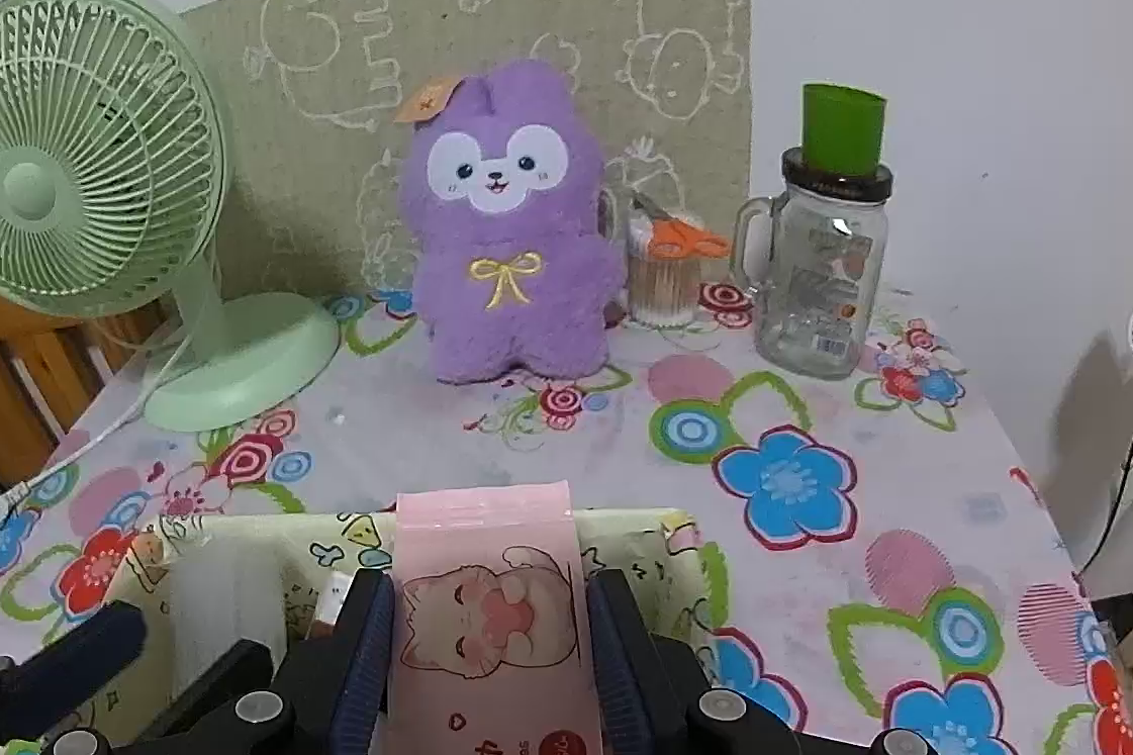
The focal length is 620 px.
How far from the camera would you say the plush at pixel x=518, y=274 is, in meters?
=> I'd say 0.37 m.
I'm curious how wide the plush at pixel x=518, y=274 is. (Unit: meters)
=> Best guess: 0.12 m.
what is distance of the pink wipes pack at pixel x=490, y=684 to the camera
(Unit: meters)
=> 0.11 m, roughly.
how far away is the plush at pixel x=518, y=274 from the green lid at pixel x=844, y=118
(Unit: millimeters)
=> Roughly 221 mm in a straight line.
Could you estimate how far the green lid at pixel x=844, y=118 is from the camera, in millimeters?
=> It's 276 mm away.
